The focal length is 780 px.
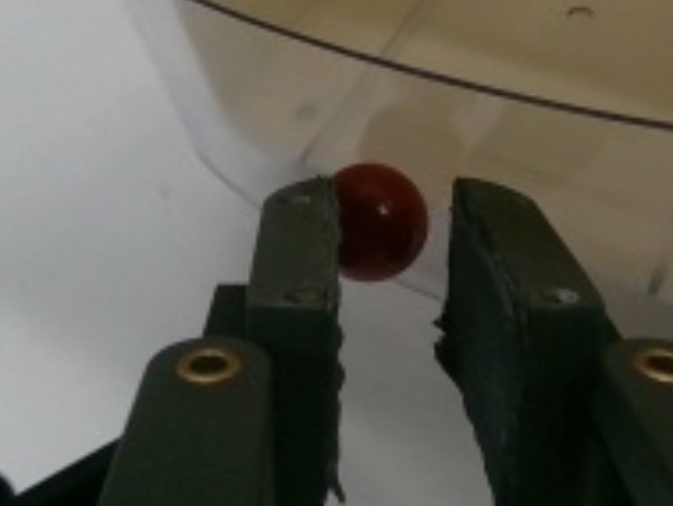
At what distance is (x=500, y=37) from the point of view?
0.200 m

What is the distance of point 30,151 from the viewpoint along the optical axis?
21.5 cm

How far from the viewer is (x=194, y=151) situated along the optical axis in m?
0.204

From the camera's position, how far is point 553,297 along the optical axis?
0.076m

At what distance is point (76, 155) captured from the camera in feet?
0.692

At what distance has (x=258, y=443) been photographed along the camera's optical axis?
0.062 metres

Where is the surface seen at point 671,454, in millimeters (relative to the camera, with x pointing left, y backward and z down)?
(-26, -61, 15)

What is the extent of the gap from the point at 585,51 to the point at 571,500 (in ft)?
0.463

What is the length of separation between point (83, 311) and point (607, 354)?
0.138 metres

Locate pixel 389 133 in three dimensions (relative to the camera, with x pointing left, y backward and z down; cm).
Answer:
(-1.2, -17.0, -2.6)

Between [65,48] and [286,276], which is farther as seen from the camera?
[65,48]

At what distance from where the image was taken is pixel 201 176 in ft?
0.652

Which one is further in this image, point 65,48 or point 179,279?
point 65,48

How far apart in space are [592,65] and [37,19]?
0.574ft

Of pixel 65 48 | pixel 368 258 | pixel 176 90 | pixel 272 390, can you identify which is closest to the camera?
pixel 272 390

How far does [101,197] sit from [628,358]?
158 millimetres

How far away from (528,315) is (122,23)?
20.1 cm

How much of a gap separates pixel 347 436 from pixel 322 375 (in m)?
0.081

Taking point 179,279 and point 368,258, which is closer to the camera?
point 368,258

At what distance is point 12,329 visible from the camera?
18.4cm

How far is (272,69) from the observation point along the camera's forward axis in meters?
0.174

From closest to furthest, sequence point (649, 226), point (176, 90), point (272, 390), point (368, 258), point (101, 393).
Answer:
1. point (272, 390)
2. point (368, 258)
3. point (649, 226)
4. point (101, 393)
5. point (176, 90)

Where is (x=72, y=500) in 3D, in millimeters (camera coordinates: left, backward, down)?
(23, -67, 21)
